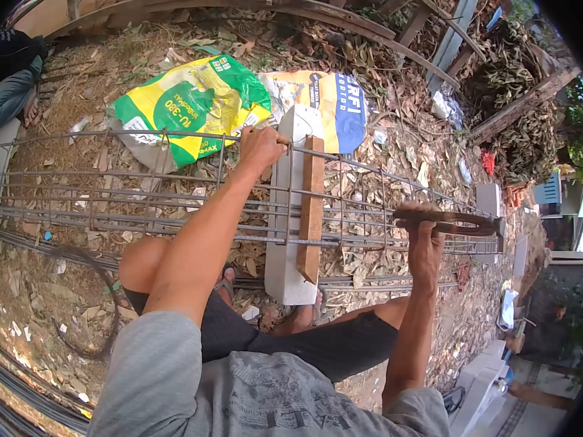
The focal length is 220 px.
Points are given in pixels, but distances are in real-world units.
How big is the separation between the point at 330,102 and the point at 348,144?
187 millimetres

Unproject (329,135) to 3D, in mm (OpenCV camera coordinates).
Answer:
(153, -327, 835)

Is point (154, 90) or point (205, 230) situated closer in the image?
point (205, 230)

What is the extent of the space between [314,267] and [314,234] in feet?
0.254

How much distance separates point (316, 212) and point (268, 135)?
21.6 centimetres

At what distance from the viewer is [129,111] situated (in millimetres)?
516

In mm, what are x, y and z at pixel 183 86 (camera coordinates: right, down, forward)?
(-348, -448, 584)

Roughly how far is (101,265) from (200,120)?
587 mm

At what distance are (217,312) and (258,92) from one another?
0.685 m

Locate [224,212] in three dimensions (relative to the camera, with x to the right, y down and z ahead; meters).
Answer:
(-0.105, -0.010, 0.340)

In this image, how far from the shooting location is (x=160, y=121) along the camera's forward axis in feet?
1.914

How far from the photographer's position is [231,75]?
661 millimetres

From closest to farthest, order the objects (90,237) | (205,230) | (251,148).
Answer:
1. (205,230)
2. (251,148)
3. (90,237)

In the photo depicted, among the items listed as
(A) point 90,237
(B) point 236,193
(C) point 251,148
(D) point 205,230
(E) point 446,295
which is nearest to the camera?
(D) point 205,230

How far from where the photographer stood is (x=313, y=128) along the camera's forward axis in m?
0.623

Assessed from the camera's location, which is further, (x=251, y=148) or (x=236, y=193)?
(x=251, y=148)

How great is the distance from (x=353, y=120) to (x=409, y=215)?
641 millimetres

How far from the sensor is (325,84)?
2.570 feet

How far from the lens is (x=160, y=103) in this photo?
0.575m

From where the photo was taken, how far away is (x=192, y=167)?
2.212 ft

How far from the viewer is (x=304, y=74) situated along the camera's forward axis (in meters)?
0.773

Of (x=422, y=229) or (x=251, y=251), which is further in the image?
(x=251, y=251)

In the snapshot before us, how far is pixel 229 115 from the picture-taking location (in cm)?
66.6
